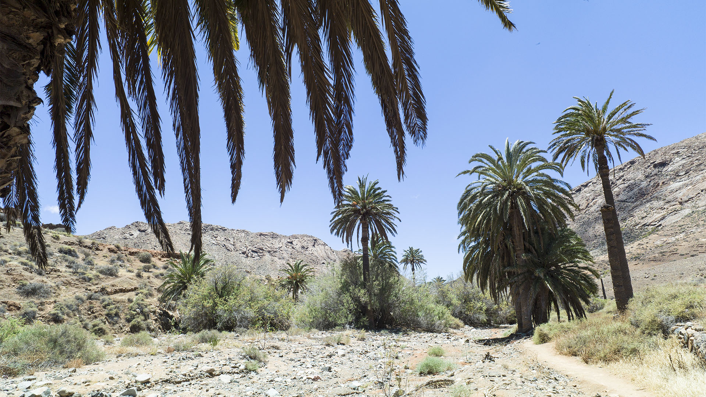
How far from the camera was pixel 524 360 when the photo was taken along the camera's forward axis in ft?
36.5

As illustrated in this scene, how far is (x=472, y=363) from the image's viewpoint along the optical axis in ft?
38.1

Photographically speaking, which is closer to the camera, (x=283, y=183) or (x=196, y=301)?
(x=283, y=183)

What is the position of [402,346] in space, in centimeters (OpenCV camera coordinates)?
(249, 751, 1780)

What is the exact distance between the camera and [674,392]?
5.81m

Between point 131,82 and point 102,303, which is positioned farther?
point 102,303

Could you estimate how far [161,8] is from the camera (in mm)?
2930

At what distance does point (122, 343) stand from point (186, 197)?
16.1m

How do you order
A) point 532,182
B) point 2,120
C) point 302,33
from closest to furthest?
point 2,120 < point 302,33 < point 532,182

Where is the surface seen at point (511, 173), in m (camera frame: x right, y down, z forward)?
(9.66, -1.52, 21.41)

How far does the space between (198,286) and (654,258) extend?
198 feet

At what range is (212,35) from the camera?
3100 millimetres

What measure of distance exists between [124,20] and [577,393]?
936cm

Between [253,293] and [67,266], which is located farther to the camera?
[67,266]

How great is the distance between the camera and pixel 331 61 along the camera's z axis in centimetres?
326

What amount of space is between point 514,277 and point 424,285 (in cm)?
1161

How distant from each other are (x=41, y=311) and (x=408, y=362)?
28.5 metres

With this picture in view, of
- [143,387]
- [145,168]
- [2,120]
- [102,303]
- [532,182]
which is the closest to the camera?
[2,120]

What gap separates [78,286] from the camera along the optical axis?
31141 millimetres

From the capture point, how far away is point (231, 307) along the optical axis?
2186 centimetres

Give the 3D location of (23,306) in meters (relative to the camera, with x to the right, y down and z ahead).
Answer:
(-23.97, 7.85, 25.50)

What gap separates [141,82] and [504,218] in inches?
779

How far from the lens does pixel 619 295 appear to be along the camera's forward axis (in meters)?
16.9
